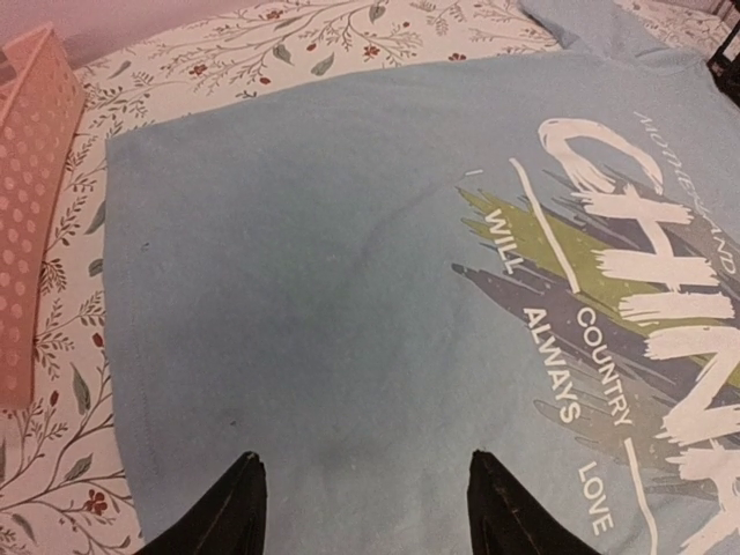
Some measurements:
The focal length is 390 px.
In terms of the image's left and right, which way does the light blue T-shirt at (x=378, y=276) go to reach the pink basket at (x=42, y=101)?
left
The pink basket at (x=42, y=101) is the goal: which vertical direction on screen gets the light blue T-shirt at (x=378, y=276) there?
up
